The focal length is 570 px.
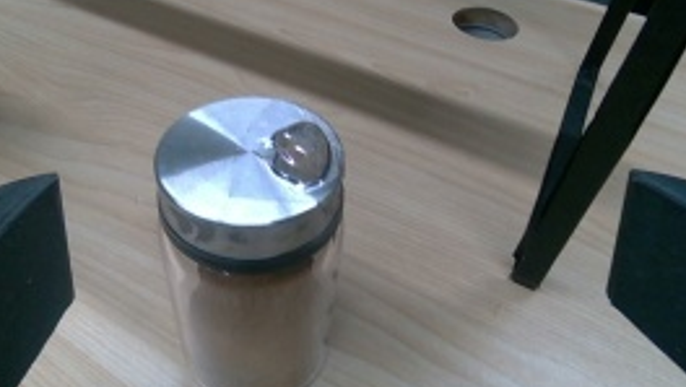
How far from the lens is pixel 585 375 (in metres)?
0.211

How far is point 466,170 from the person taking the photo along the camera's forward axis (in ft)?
0.921

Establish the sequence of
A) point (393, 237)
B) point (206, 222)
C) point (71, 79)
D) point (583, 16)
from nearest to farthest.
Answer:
point (206, 222) < point (393, 237) < point (71, 79) < point (583, 16)

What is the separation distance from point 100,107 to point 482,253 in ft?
0.690

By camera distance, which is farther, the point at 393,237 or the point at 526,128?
the point at 526,128

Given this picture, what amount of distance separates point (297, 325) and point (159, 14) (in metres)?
0.280

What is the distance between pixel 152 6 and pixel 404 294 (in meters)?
0.269

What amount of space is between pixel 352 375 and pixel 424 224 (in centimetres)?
7.7

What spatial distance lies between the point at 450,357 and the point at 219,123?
125 mm

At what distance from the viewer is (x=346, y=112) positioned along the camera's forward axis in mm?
309

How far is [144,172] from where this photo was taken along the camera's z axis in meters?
0.268

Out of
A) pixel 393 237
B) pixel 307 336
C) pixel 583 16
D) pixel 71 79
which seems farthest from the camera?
pixel 583 16

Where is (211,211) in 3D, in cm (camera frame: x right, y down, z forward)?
(-3.1, 0.4, 13.0)

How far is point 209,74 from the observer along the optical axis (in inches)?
12.84

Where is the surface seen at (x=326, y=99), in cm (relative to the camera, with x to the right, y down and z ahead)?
(-1.0, -5.3, 31.6)

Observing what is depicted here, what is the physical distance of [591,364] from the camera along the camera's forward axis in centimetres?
21.3

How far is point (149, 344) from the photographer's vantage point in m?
0.208

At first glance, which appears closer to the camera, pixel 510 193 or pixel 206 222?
pixel 206 222

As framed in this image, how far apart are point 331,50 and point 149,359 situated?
0.221 m

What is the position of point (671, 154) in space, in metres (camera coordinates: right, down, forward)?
(0.172, -0.021, 0.315)

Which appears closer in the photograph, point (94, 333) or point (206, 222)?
point (206, 222)

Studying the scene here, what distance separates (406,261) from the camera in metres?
0.243

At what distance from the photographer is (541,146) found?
30.3 cm
